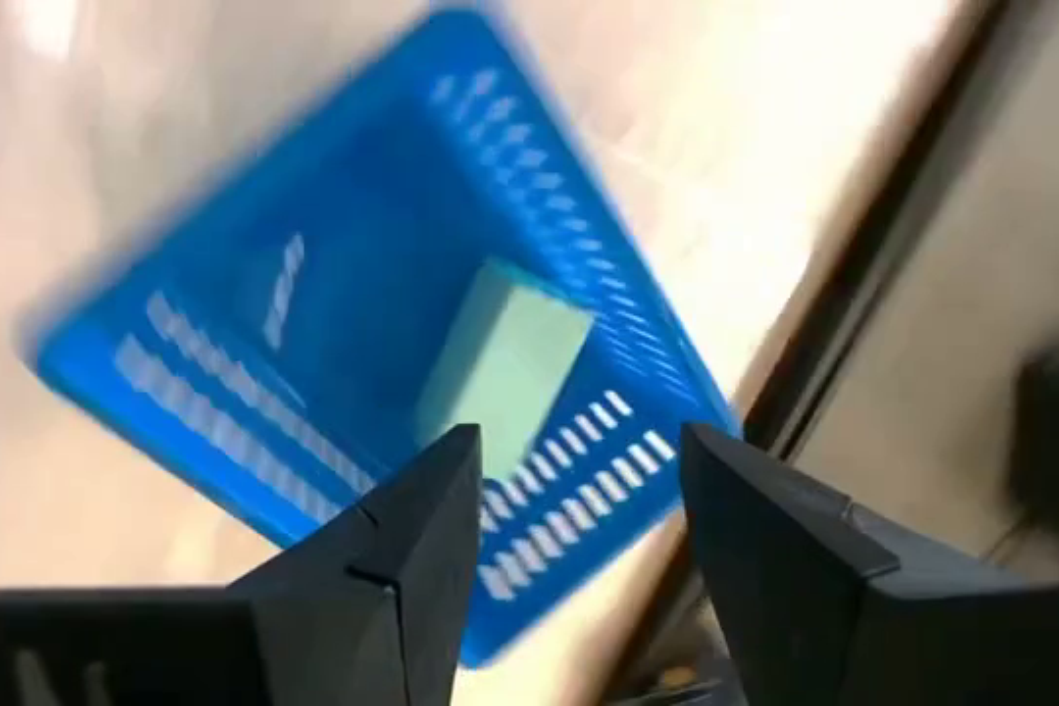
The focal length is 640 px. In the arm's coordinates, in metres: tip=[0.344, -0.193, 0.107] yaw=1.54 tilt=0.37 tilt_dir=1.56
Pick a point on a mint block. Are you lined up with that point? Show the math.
Mint block: at (524, 353)
Going straight down, the gripper lands at: (441, 291)
Gap right in the picture ≈ 0.019 m
Gap up in the picture ≈ -0.015 m
Picture right, in the arm's axes = (cos(yaw), sin(yaw)) = (cos(1.54), sin(1.54)) = (0.031, 1.000)
Picture up, in the arm's axes = (-sin(yaw), cos(yaw)) = (-1.000, 0.031)
Move = gap right × picture right + gap up × picture up = 0.019 × (0.031, 1.000) + (-0.015) × (-1.000, 0.031) = (0.016, 0.019) m
New position = tip + move = (0.344, -0.193) + (0.016, 0.019) = (0.360, -0.174) m
Length of the move = √(0.016² + 0.019²) = 0.025 m
Lined up (within 0.02 m)? 0.025 ≥ 0.02, so no
